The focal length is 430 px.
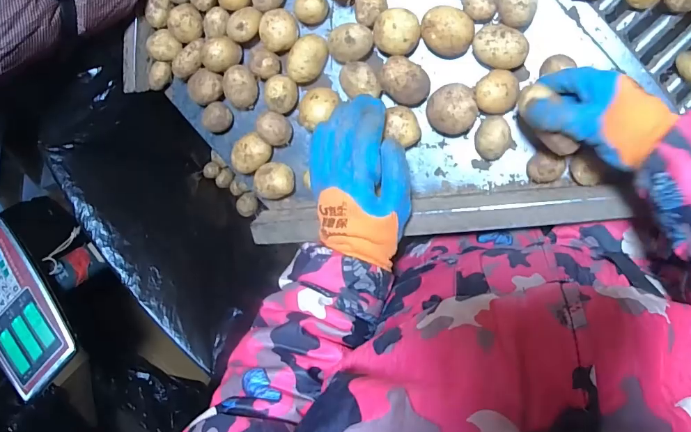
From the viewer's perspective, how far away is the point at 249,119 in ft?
1.77

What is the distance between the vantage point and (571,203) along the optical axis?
1.255ft

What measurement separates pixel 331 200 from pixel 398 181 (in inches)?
2.63

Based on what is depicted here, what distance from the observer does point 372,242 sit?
0.40 meters

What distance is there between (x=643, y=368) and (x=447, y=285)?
0.24 meters

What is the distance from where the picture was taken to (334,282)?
0.38 m

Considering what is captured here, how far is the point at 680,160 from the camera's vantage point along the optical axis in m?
0.24

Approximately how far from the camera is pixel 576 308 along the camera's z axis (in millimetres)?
187

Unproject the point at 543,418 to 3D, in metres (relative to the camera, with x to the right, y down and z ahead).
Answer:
(0.076, 0.086, 0.150)

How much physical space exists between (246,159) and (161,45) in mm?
193

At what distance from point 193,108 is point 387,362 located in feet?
1.48

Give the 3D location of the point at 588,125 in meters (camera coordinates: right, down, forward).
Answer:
(0.195, -0.075, 0.305)

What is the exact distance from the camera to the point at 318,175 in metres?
0.43

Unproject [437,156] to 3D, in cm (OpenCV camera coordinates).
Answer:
(10.1, -6.6, 46.4)

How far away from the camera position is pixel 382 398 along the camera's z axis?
0.583ft

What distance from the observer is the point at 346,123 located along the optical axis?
409 mm
